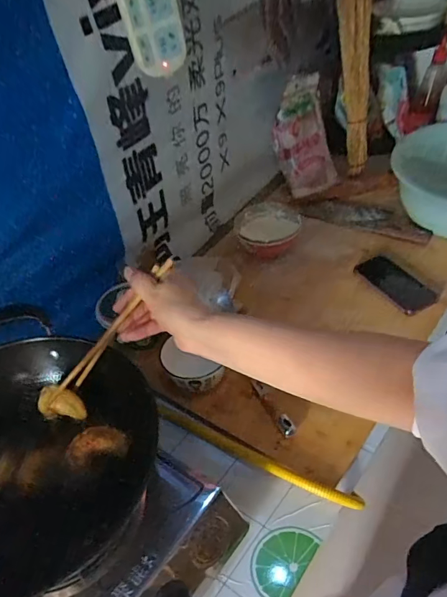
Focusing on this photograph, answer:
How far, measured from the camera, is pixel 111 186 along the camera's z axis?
2.482 feet

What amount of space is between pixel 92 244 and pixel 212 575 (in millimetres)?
568

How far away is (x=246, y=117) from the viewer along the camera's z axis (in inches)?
39.90

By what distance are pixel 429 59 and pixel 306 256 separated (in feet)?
2.083

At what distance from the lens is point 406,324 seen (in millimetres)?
835

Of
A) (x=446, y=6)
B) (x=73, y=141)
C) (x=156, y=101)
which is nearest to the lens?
(x=73, y=141)

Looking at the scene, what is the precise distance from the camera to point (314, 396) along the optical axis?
40.5cm

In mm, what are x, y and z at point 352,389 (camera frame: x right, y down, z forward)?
(123, 96, 388)

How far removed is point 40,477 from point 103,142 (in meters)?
0.494

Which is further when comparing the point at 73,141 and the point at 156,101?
the point at 156,101

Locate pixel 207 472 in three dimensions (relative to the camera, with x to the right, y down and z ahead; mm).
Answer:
(-28, 298, 638)

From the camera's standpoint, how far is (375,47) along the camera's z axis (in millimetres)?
1178

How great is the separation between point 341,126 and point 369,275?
0.489 meters

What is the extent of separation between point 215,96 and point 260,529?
2.512 ft

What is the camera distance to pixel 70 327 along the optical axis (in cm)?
72.8

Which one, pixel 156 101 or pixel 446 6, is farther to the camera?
pixel 446 6

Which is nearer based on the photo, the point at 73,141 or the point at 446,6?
the point at 73,141

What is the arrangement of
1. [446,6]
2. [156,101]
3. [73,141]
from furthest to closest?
[446,6]
[156,101]
[73,141]

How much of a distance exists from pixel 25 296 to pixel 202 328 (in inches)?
15.61

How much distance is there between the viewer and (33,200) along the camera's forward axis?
67.8 cm

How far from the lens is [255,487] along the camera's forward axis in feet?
2.021

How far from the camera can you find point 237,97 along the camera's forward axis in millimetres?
960

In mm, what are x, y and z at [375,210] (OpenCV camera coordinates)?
(358, -167, 1075)
